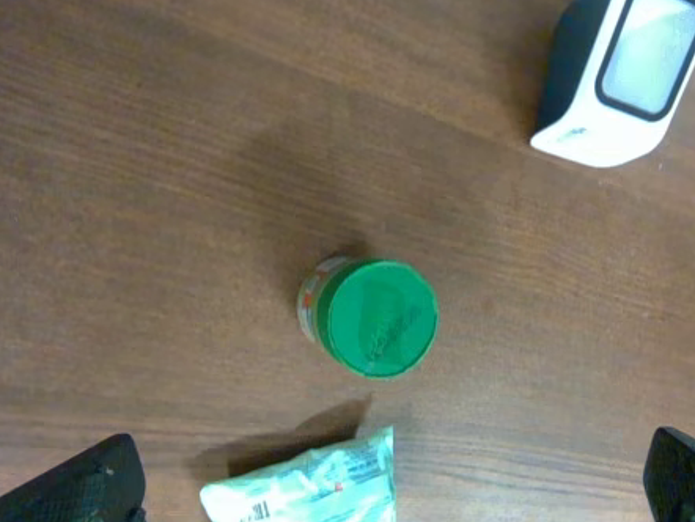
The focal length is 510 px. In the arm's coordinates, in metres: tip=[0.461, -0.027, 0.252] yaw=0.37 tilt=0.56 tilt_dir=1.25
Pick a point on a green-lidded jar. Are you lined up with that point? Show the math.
Green-lidded jar: pixel (367, 296)
Spot straight below the gripper: (249, 317)
Offset right in the picture ≈ 0.053 m
Offset up in the picture ≈ 0.018 m
Picture right, in the arm's axes = (cos(yaw), sin(yaw)) = (cos(0.37), sin(0.37)) = (0.932, 0.362)
Picture up, in the arm's axes = (-sin(yaw), cos(yaw)) = (-0.362, 0.932)
Move = offset right × picture right + offset up × picture up = 0.053 × (0.932, 0.362) + 0.018 × (-0.362, 0.932) = (0.043, 0.036) m
Target = tip + move = (0.461, -0.027) + (0.043, 0.036) = (0.504, 0.009) m
Distance to move = √(0.043² + 0.036²) = 0.056 m
Lined up (within 0.02 m)? 0.056 ≥ 0.02, so no
